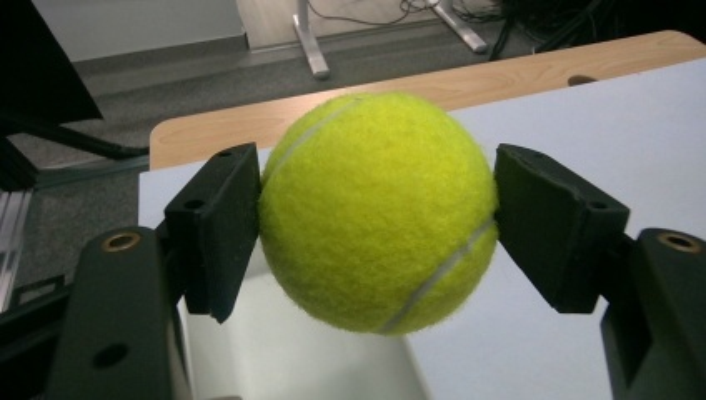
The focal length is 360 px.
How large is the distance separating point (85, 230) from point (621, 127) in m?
1.285

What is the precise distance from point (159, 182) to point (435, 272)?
1.034 ft

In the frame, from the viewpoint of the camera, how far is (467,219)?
9.3 cm

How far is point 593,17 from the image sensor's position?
1303 mm

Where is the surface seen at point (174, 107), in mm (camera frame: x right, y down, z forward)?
(-680, -352, 1377)

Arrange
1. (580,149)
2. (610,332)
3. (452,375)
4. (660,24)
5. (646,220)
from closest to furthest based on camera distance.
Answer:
1. (610,332)
2. (452,375)
3. (646,220)
4. (580,149)
5. (660,24)

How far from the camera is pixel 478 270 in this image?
3.84 inches

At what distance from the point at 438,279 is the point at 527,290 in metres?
0.215

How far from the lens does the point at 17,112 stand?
1009 mm

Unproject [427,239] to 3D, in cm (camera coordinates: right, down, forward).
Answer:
(1.9, 1.0, 8.8)

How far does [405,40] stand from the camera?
172.6cm

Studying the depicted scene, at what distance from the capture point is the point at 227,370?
0.775 ft

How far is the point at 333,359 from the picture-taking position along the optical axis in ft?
0.804

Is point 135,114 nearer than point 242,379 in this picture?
No

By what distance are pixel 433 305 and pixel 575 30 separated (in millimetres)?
1652

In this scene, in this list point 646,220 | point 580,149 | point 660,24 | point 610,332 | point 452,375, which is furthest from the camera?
point 660,24

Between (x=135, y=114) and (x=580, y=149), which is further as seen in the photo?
(x=135, y=114)

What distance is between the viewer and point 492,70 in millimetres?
493

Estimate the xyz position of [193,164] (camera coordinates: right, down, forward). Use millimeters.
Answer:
(-151, -34, 346)

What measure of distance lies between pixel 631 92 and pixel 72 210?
4.530ft

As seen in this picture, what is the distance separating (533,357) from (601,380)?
44 mm

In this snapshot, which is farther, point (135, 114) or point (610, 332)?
point (135, 114)

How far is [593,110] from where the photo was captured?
1.335 feet
